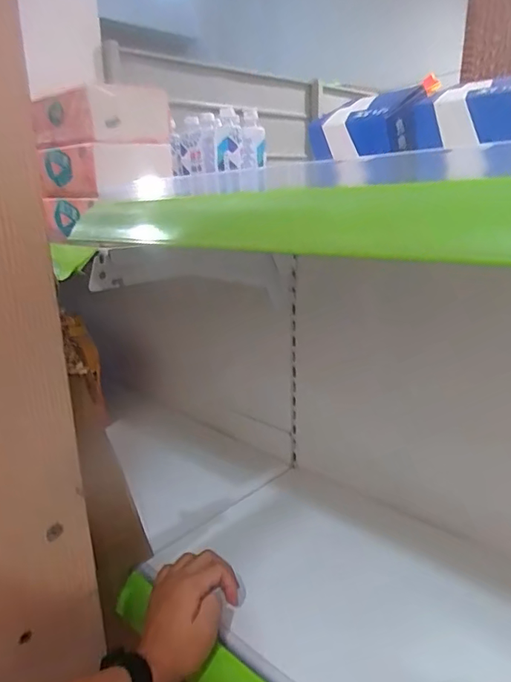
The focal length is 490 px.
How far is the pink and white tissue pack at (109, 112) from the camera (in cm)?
46.0
